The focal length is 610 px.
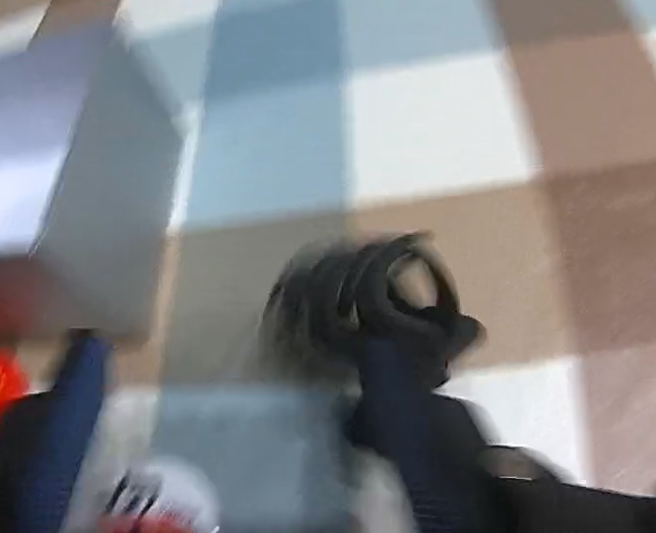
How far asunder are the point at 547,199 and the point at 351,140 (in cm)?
7.6

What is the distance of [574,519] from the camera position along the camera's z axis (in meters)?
0.07

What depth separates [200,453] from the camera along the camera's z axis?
177mm

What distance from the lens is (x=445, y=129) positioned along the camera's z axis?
214 mm

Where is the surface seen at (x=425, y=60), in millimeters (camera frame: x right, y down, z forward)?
(41, -82, 233)

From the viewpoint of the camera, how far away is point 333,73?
0.791 ft

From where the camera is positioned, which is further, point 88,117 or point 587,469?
point 88,117

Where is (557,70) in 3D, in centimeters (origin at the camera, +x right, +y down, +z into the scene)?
(9.1, -7.2, 21.5)

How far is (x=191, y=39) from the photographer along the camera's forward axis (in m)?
0.28

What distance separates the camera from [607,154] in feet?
0.63

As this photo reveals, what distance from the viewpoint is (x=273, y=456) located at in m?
0.17

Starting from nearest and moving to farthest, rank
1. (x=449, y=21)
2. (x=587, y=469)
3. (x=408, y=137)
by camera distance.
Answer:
(x=587, y=469), (x=408, y=137), (x=449, y=21)

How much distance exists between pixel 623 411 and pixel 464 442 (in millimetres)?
88

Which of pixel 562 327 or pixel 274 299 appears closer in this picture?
pixel 562 327

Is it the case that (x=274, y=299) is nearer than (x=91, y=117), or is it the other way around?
(x=91, y=117)

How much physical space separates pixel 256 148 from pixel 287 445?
0.379ft

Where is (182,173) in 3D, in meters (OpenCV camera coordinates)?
(-0.057, -0.037, 0.234)

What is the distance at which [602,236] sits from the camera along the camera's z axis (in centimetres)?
18.0

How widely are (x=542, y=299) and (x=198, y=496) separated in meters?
0.12

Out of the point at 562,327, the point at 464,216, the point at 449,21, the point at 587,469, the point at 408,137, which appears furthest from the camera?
the point at 449,21

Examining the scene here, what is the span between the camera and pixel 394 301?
158 mm

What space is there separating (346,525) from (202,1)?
260mm

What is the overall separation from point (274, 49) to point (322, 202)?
0.09 meters
